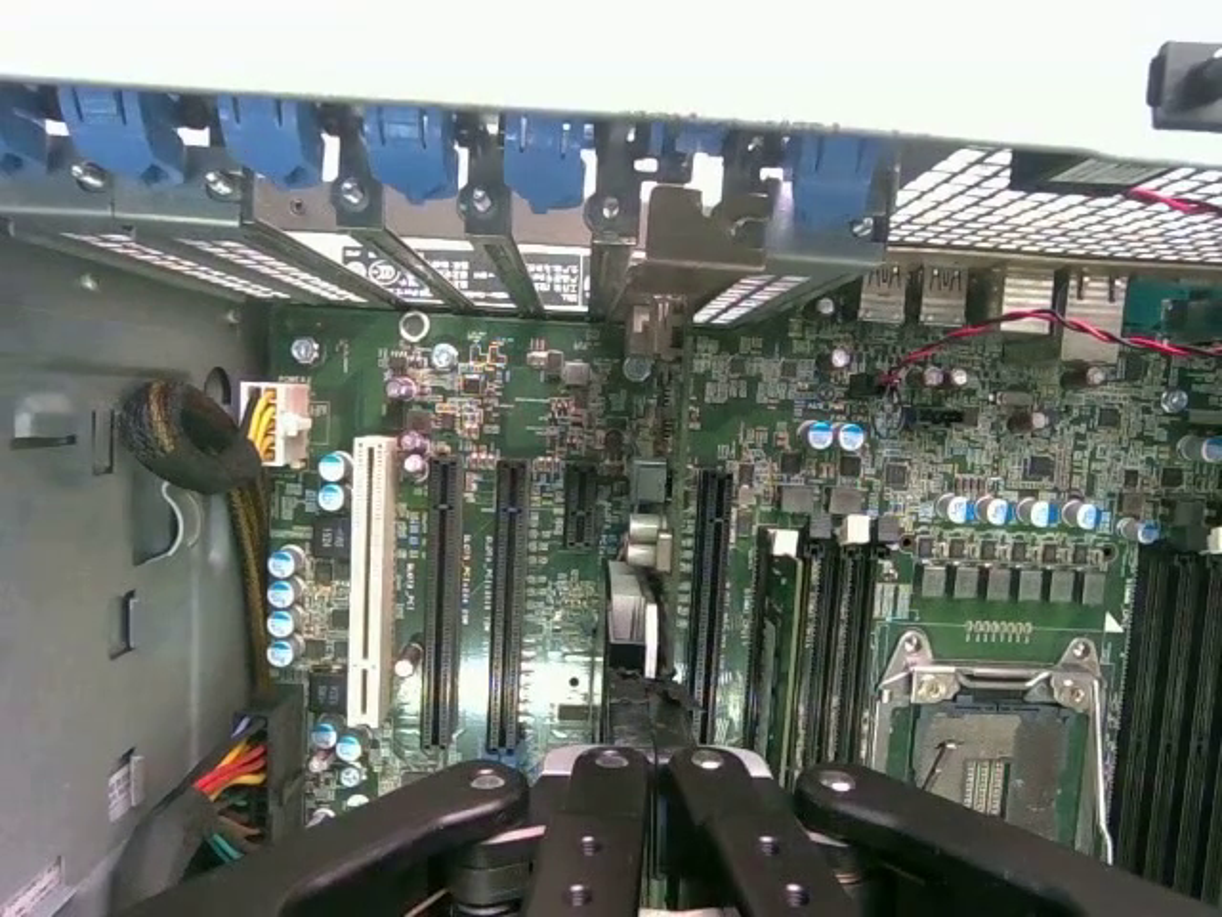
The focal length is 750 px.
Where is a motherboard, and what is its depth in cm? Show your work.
Location: (867, 553)
Endpoints: (278, 545), (1134, 586)
Span in the image = √((1134 - 278)² + (586 - 545)²) = 857 px
Actual span ≈ 27.2 cm
Depth = focal length · actual span / span in the image = 750 · 27.2 / 857 = 23.8 cm
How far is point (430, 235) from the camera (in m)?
0.123
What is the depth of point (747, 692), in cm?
23.6
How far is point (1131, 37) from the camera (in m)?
0.079
